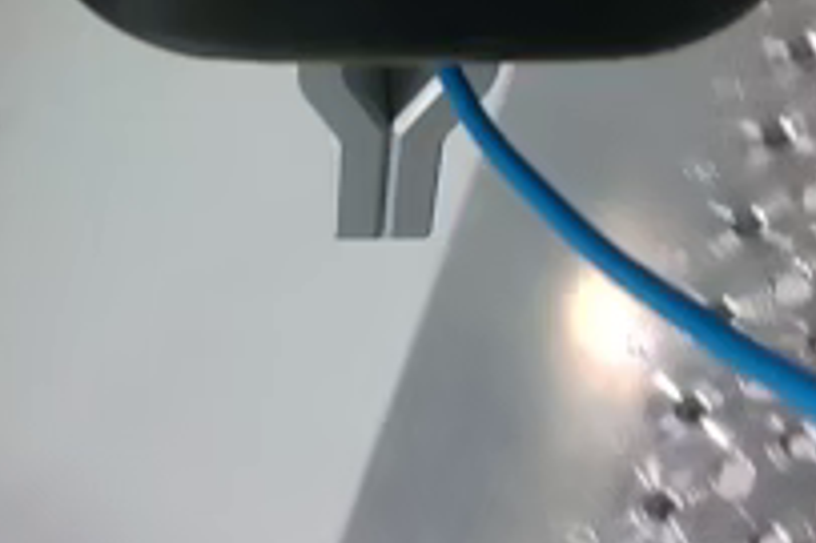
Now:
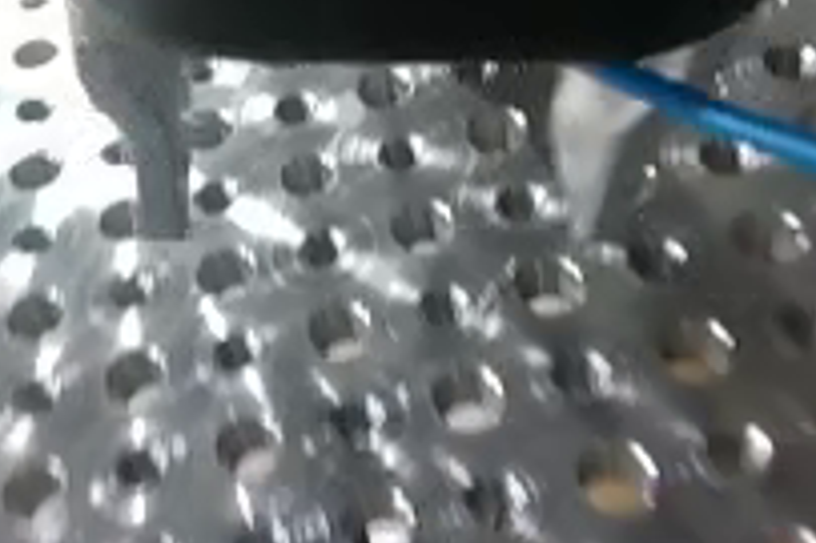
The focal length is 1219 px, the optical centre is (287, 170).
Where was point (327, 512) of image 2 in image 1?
out of view
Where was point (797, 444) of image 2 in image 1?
out of view
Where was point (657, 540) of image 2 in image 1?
out of view
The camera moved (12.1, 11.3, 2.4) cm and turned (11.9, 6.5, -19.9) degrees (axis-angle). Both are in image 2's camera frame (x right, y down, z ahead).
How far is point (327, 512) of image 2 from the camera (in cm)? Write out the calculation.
In image 1: out of view, so can't triangulate
Estimated depth ~ 14.8 cm
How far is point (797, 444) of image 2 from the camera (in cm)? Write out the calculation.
In image 1: out of view, so can't triangulate
Estimated depth ~ 14.1 cm
